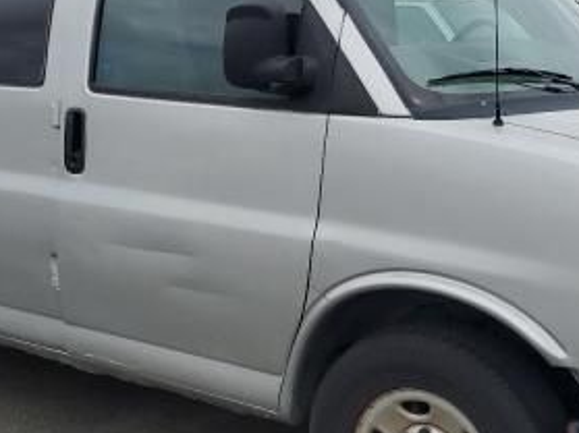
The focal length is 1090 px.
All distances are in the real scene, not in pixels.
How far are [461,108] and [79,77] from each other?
140 cm

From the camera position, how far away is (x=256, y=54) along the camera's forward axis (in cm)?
319

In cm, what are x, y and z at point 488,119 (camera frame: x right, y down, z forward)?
(57, -28, 314)

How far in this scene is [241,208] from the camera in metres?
3.42

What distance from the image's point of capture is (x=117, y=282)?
376cm

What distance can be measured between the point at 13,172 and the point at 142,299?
0.76m

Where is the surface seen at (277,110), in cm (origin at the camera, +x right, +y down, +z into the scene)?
(-4, -32, 334)

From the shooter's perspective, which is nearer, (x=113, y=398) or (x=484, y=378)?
(x=484, y=378)

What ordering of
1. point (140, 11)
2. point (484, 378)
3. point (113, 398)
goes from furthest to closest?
point (113, 398) → point (140, 11) → point (484, 378)

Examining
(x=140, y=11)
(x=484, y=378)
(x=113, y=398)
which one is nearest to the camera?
(x=484, y=378)

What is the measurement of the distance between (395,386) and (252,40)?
3.56 feet

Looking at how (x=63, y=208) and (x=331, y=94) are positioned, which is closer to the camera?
(x=331, y=94)

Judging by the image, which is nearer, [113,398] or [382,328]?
[382,328]

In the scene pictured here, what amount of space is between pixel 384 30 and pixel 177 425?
212 centimetres

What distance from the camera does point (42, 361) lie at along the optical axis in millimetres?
5482

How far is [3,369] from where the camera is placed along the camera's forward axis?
5377mm

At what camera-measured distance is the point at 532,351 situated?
3.04m

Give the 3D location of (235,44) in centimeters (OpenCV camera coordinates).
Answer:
(-16, -50, 319)

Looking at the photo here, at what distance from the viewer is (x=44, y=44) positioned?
3.94m

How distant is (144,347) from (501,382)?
4.40 feet

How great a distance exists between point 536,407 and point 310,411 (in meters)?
0.82

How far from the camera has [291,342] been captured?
3368mm

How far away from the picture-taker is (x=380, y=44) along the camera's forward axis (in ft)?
10.7
